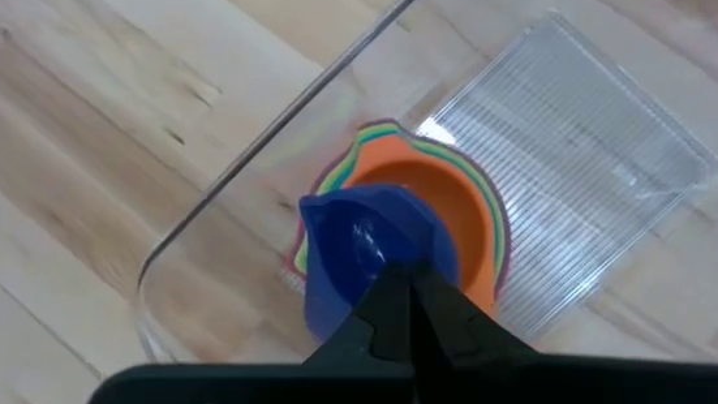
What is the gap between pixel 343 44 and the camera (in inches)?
9.28

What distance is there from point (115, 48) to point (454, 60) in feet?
0.664

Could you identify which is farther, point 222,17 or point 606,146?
point 222,17

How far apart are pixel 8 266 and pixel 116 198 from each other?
8.4 cm

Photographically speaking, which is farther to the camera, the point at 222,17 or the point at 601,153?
the point at 222,17

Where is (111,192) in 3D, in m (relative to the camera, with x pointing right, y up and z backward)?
(-0.148, 0.006, -0.250)

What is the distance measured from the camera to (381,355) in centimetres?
6.0

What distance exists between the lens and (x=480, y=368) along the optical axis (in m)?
0.056

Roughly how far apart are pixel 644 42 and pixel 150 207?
28.4 cm

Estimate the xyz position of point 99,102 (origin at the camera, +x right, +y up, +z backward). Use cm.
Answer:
(-15.8, 6.1, -25.4)

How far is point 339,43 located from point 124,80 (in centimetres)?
13.3

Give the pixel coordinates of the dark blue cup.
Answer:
(360,252)

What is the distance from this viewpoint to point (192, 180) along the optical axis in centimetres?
24.3

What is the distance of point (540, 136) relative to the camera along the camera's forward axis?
21.9cm

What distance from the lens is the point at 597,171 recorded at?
215 mm

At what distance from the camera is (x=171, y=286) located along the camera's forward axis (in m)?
0.241

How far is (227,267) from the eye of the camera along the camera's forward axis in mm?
238

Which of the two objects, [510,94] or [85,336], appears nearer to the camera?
[510,94]
